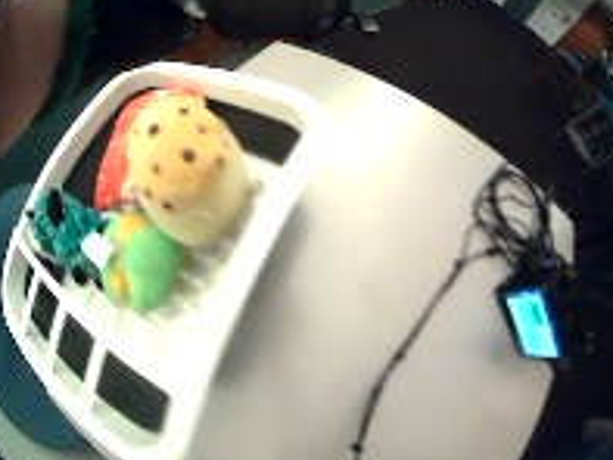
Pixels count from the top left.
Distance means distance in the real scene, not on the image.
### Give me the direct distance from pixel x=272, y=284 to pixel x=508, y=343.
Roughly 36.0 cm in a straight line.

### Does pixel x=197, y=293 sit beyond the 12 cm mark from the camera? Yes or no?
yes

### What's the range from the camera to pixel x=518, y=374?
I'd say 25.7 cm.

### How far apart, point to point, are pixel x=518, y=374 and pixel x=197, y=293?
About 46.6 cm, straight-line.

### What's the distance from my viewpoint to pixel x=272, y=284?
29.4 cm from the camera.

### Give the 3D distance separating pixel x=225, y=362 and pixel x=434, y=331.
The distance is about 25.6 cm.

